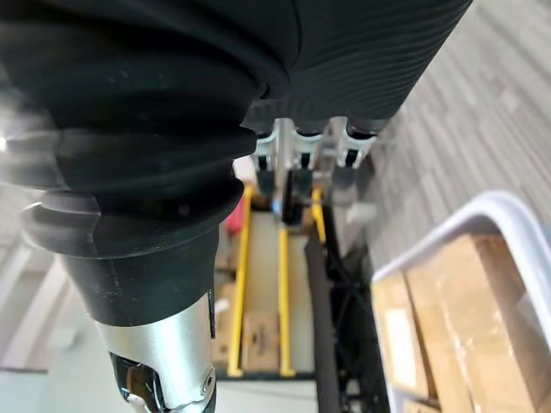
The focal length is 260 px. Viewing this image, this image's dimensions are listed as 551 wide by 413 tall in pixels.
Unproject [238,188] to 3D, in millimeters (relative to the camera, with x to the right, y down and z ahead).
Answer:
(-9, -9, 76)

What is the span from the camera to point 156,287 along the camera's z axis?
73 mm

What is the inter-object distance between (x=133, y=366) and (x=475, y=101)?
1176 mm

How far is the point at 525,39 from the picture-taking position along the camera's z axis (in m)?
0.700

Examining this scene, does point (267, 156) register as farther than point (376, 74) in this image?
Yes

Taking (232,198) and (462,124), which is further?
(462,124)

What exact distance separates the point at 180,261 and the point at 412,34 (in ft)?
0.277

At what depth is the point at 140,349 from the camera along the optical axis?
0.263 feet

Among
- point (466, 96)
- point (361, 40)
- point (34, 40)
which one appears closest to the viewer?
point (34, 40)

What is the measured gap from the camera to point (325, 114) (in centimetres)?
9.7

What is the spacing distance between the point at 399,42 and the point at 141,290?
0.312 ft

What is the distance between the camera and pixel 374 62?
2.85 inches

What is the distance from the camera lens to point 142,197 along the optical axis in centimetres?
5.7

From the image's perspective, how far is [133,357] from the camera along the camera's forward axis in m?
0.081

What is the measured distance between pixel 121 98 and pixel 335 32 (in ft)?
0.164

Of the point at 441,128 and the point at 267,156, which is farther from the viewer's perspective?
the point at 441,128

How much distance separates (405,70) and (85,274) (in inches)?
4.17

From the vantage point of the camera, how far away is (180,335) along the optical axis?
0.274 feet

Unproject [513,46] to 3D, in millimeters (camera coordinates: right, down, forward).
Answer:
(716, -507, 738)

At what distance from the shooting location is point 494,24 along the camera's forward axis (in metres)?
0.794

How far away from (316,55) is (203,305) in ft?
0.264

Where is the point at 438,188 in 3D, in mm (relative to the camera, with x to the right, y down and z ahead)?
(685, -124, 1053)

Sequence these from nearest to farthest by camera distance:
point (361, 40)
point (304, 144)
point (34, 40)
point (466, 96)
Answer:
point (34, 40), point (361, 40), point (304, 144), point (466, 96)
